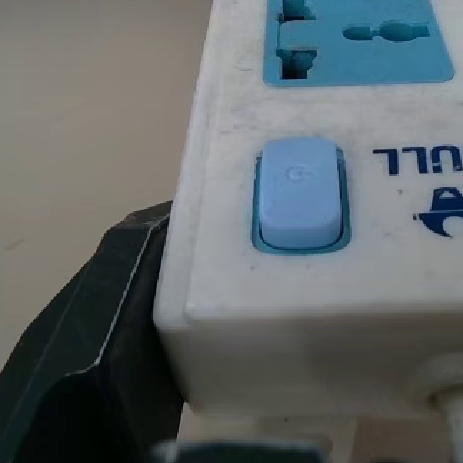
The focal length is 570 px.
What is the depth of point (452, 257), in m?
0.068
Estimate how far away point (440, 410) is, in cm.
7.4
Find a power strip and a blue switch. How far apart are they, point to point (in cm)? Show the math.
Power strip: pixel (379, 250), depth ≈ 6.9 cm
Blue switch: pixel (300, 210), depth ≈ 6.9 cm
Difference across the image ≈ 1.1 cm
Depth difference = 6.9 - 6.9 = 0.0 cm
Total distance = sqrt(difference across the image^2 + depth difference^2) = sqrt(1.1^2 + 0.0^2) = 1.1 cm
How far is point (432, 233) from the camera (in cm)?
7.0
